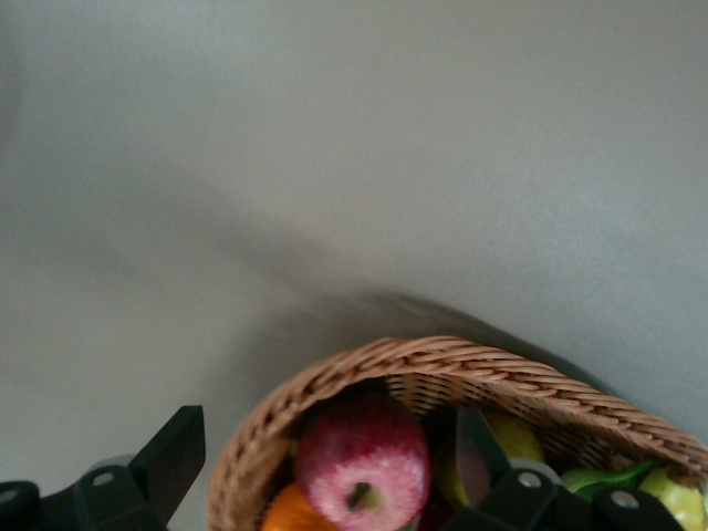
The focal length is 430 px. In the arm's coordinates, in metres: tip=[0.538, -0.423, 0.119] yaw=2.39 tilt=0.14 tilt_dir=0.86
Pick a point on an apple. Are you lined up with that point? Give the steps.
Apple: at (362, 461)
Where the gripper would land: (336, 365)
Gap right in the image ≈ 0.012 m
Gap up in the image ≈ -0.044 m
Image right, in the arm's axes = (cos(yaw), sin(yaw)) = (cos(2.39), sin(2.39)) = (-0.731, 0.683)
Image up, in the arm's axes = (-sin(yaw), cos(yaw)) = (-0.683, -0.731)
Move = gap right × image right + gap up × image up = 0.012 × (-0.731, 0.683) + (-0.044) × (-0.683, -0.731) = (0.021, 0.040) m
New position = tip + move = (0.538, -0.423) + (0.021, 0.040) = (0.559, -0.383) m
Distance to move = √(0.021² + 0.040²) = 0.045 m
Lined up (within 0.02 m)? 0.045 ≥ 0.02, so no
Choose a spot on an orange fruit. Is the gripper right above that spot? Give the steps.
Orange fruit: at (291, 513)
Where the gripper would land: (336, 365)
Gap right in the image ≈ -0.030 m
Gap up in the image ≈ -0.099 m
Image right, in the arm's axes = (cos(yaw), sin(yaw)) = (cos(2.39), sin(2.39)) = (-0.731, 0.683)
Image up, in the arm's axes = (-sin(yaw), cos(yaw)) = (-0.683, -0.731)
Move = gap right × image right + gap up × image up = -0.030 × (-0.731, 0.683) + (-0.099) × (-0.683, -0.731) = (0.090, 0.052) m
New position = tip + move = (0.538, -0.423) + (0.090, 0.052) = (0.628, -0.371) m
Distance to move = √(0.090² + 0.052²) = 0.104 m
Lined up (within 0.02 m)? 0.104 ≥ 0.02, so no
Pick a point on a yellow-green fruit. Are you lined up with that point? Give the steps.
Yellow-green fruit: at (682, 497)
Where the gripper would land: (336, 365)
Gap right in the image ≈ 0.197 m
Gap up in the image ≈ -0.091 m
Image right, in the arm's axes = (cos(yaw), sin(yaw)) = (cos(2.39), sin(2.39)) = (-0.731, 0.683)
Image up, in the arm's axes = (-sin(yaw), cos(yaw)) = (-0.683, -0.731)
Move = gap right × image right + gap up × image up = 0.197 × (-0.731, 0.683) + (-0.091) × (-0.683, -0.731) = (-0.082, 0.201) m
New position = tip + move = (0.538, -0.423) + (-0.082, 0.201) = (0.456, -0.222) m
Distance to move = √((-0.082)² + 0.201²) = 0.217 m
Lined up (within 0.02 m)? 0.217 ≥ 0.02, so no
